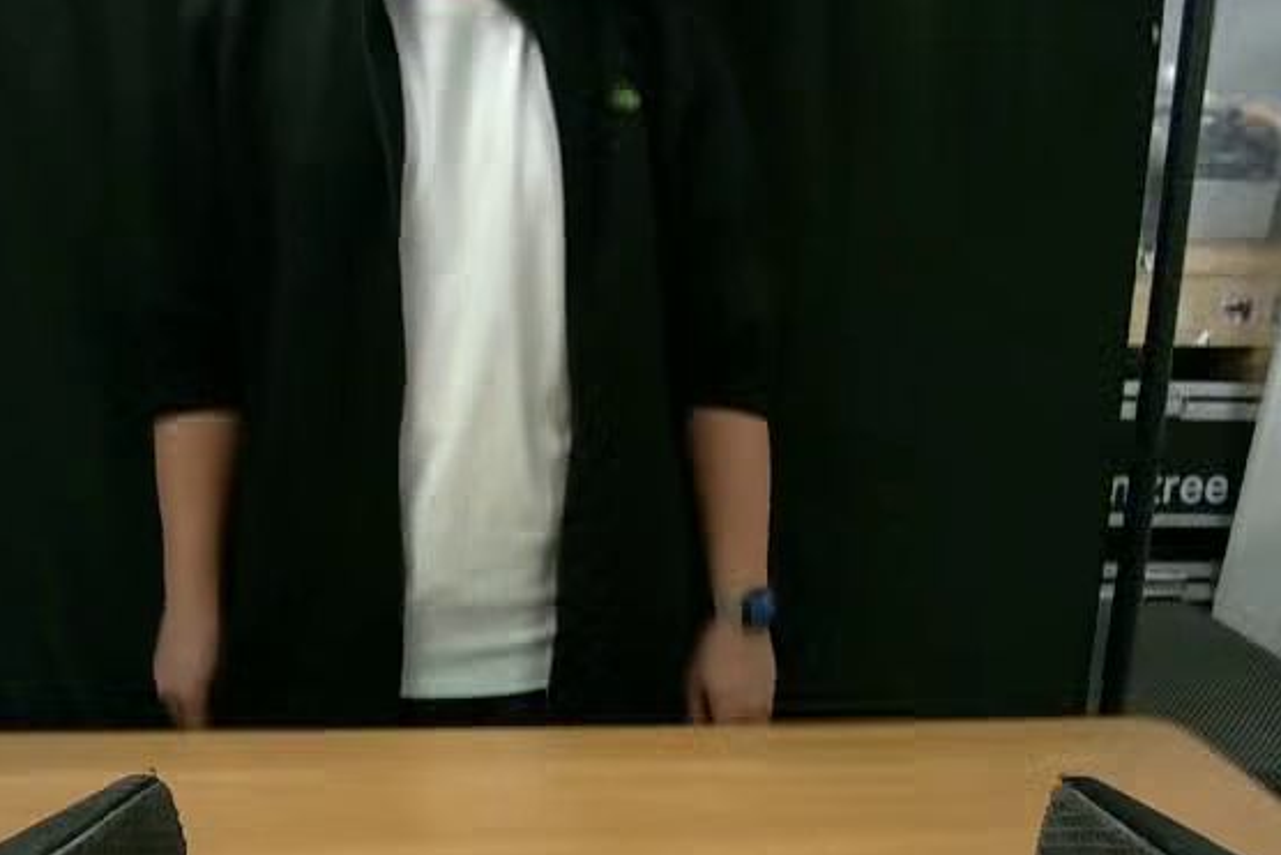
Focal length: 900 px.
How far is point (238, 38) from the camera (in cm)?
62.0
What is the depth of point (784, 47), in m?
0.747
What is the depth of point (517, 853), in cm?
53.9
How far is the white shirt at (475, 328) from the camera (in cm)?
67.1
